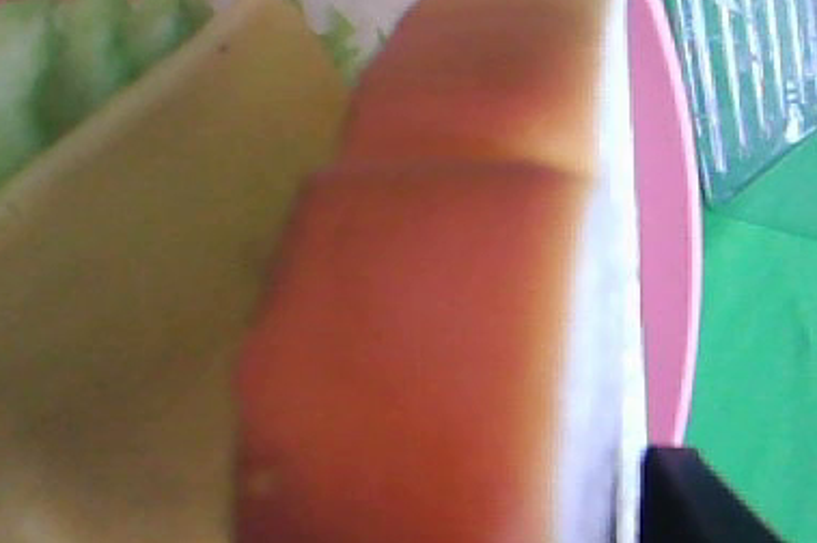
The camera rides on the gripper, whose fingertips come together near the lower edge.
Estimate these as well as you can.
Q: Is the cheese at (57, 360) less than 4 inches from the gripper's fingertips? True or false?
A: true
